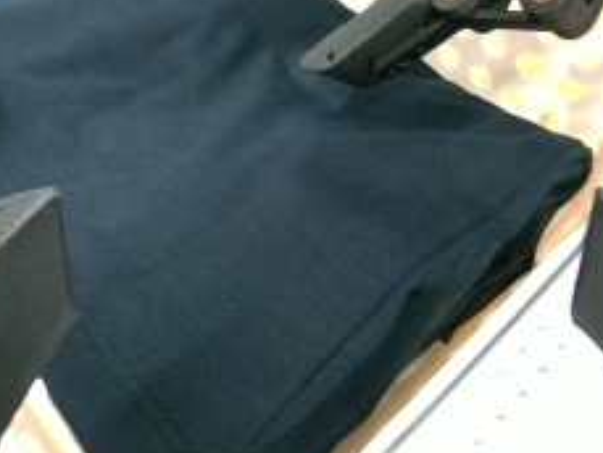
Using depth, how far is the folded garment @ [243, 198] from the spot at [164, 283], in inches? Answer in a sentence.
The spot at [164, 283] lies at a distance from the folded garment @ [243, 198] of about 1.2 inches.
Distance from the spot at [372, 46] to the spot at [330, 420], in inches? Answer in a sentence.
The distance from the spot at [330, 420] to the spot at [372, 46] is 3.8 inches.
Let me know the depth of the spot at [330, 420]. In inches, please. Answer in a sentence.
From where the picture was taken, the spot at [330, 420] is about 4.8 inches away.
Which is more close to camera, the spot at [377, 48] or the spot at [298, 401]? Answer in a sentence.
Weighing the spot at [377, 48] against the spot at [298, 401] for camera distance, the nearer is the spot at [298, 401].
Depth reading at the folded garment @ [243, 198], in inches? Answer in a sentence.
The folded garment @ [243, 198] is at a depth of 5.6 inches.
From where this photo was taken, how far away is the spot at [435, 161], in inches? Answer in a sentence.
Looking through the camera, the spot at [435, 161] is about 6.2 inches away.
